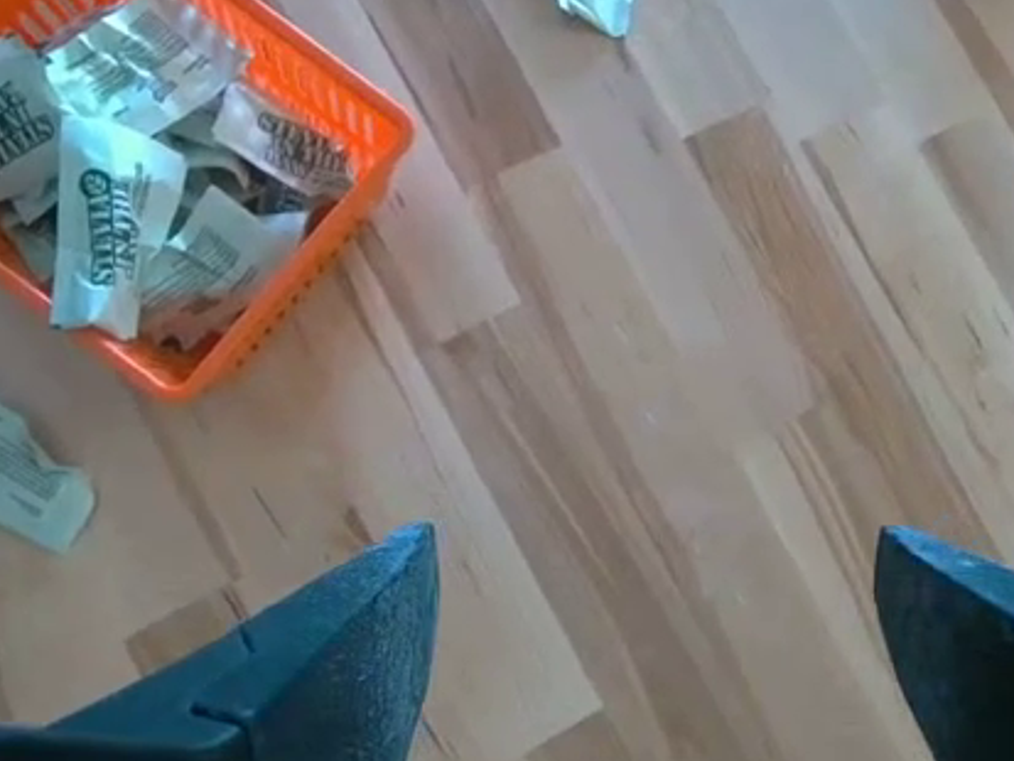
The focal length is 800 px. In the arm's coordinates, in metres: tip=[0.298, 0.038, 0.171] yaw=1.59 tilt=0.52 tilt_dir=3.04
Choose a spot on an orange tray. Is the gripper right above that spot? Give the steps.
Orange tray: at (168, 371)
Where the gripper would land: (586, 548)
Error right in the image ~ -0.135 m
Error up in the image ~ 0.056 m
Image right, in the arm's axes = (cos(yaw), sin(yaw)) = (cos(1.59), sin(1.59)) = (-0.019, 1.000)
Image up, in the arm's axes = (-sin(yaw), cos(yaw)) = (-1.000, -0.019)
Move = error right * image right + error up * image up = -0.135 * (-0.019, 1.000) + 0.056 * (-1.000, -0.019) = (-0.053, -0.136) m
Target = tip + move = (0.298, 0.038) + (-0.053, -0.136) = (0.245, -0.098) m
Distance to move = sqrt((-0.053)**2 + (-0.136)**2) = 0.146 m
Lined up (within 0.02 m)? 0.146 >= 0.02, so no
